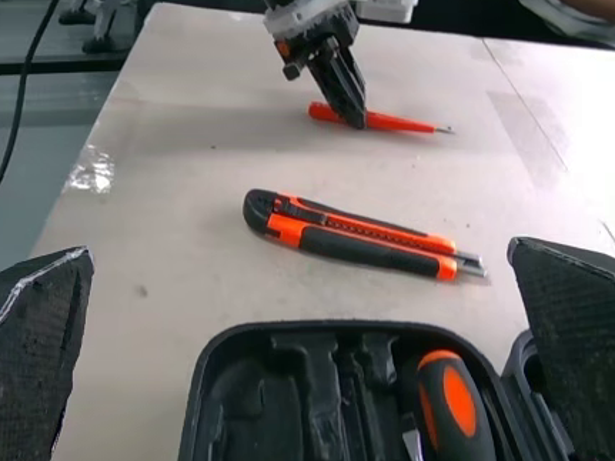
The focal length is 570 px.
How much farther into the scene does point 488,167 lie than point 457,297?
10.3 centimetres
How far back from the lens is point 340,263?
33.6 centimetres
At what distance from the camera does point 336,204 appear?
37.5 centimetres
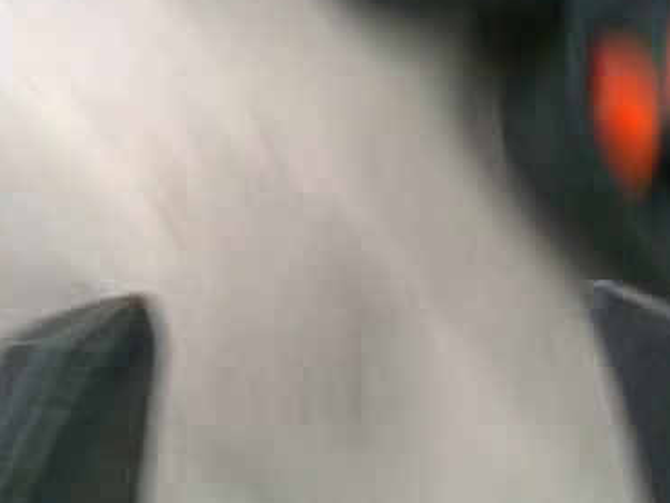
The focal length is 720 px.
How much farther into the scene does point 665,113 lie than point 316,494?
5.3 centimetres
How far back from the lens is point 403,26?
14.9 centimetres
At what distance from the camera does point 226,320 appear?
11.1 centimetres
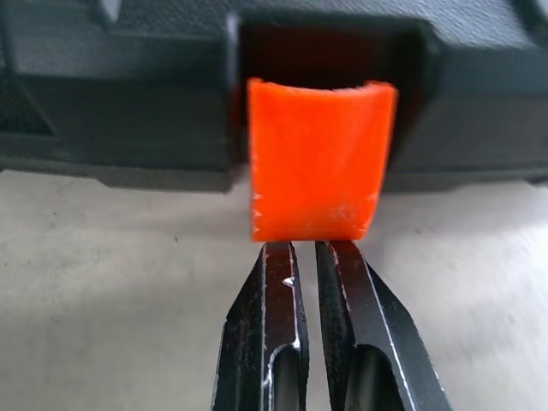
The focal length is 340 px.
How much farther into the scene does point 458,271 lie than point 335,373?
4.9 centimetres
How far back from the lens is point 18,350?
9.5 centimetres
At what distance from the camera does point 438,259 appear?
11.6 centimetres
